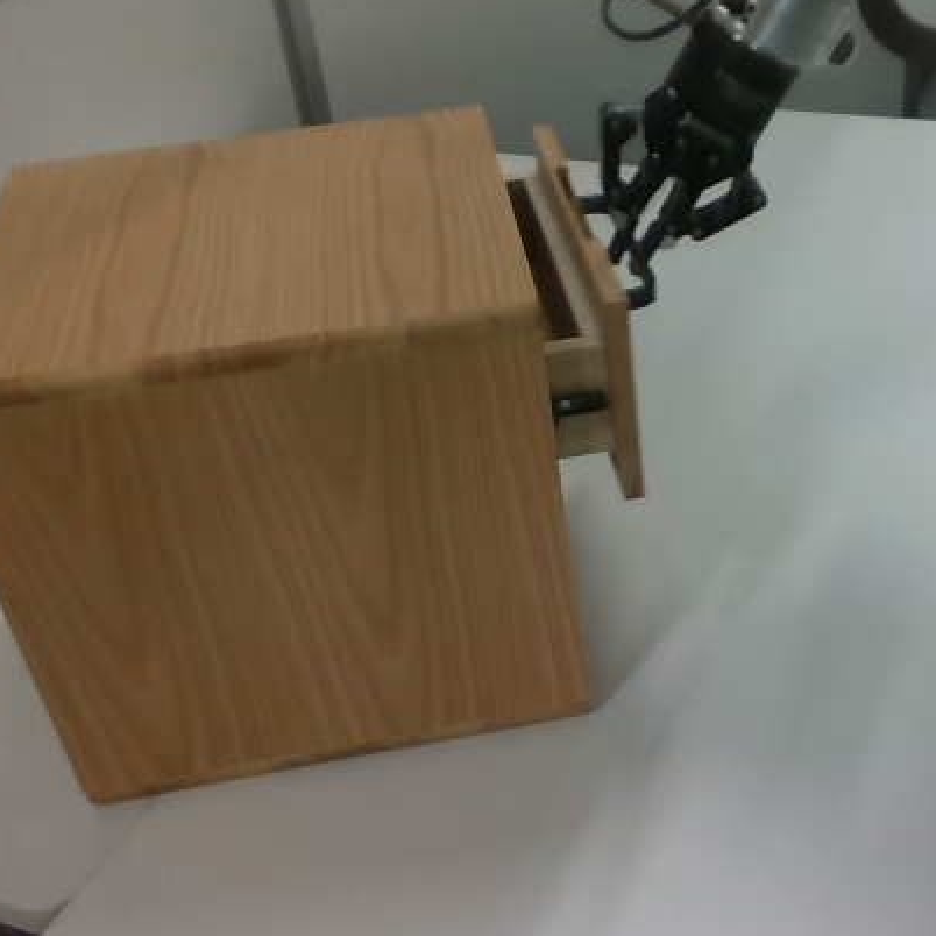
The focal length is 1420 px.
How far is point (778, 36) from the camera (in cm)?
88.6
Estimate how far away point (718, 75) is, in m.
0.91
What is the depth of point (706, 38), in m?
0.91
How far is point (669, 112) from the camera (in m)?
0.94
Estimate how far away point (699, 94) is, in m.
0.92
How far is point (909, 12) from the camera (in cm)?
77.9
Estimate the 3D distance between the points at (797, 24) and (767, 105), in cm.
5.8
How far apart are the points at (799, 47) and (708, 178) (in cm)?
10.9
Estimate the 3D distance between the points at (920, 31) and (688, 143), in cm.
20.4
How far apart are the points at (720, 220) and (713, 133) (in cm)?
6.2
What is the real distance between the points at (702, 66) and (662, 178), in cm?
8.1
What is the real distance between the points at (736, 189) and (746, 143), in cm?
3.5
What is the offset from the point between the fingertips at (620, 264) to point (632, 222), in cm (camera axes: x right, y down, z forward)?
0.9, -2.4, -2.9
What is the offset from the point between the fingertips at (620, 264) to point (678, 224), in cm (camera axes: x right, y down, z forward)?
4.1, -2.3, -2.5
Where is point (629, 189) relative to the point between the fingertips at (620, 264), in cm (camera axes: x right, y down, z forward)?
0.7, -4.6, -3.4
